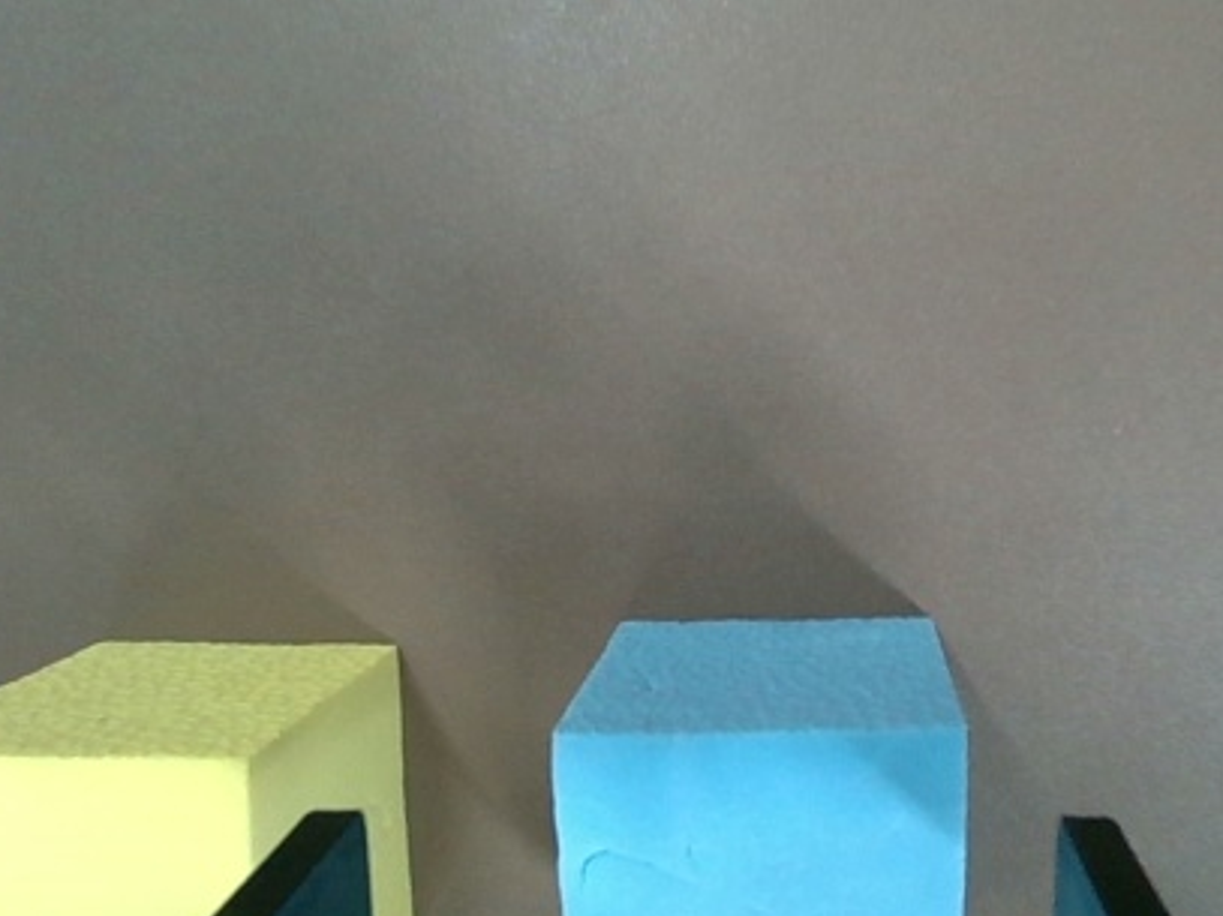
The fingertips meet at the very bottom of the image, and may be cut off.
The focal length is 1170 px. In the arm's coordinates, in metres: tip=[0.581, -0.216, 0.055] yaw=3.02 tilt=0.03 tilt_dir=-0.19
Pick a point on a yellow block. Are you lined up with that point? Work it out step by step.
Yellow block: pixel (85, 833)
Going straight down, the gripper lands at: (713, 875)
Gap right in the image ≈ -0.092 m
Gap up in the image ≈ 0.007 m
Image right, in the arm's axes = (cos(yaw), sin(yaw)) = (cos(3.02), sin(3.02)) = (-0.993, 0.121)
Image up, in the arm's axes = (-sin(yaw), cos(yaw)) = (-0.121, -0.993)
Move = gap right × image right + gap up × image up = -0.092 × (-0.993, 0.121) + 0.007 × (-0.121, -0.993) = (0.091, -0.018) m
New position = tip + move = (0.581, -0.216) + (0.091, -0.018) = (0.672, -0.234) m
Distance to move = √(0.091² + (-0.018)²) = 0.093 m
Lined up (within 0.02 m)? 0.093 ≥ 0.02, so no
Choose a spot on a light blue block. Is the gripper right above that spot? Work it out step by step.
Light blue block: pixel (764, 896)
Going straight down, the gripper lands at: (713, 875)
Gap right in the image ≈ 0.007 m
Gap up in the image ≈ -0.003 m
Image right, in the arm's axes = (cos(yaw), sin(yaw)) = (cos(3.02), sin(3.02)) = (-0.993, 0.121)
Image up, in the arm's axes = (-sin(yaw), cos(yaw)) = (-0.121, -0.993)
Move = gap right × image right + gap up × image up = 0.007 × (-0.993, 0.121) + (-0.003) × (-0.121, -0.993) = (-0.007, 0.004) m
New position = tip + move = (0.581, -0.216) + (-0.007, 0.004) = (0.574, -0.212) m
Distance to move = √((-0.007)² + 0.004²) = 0.008 m
Lined up (within 0.02 m)? 0.008 < 0.02, so yes
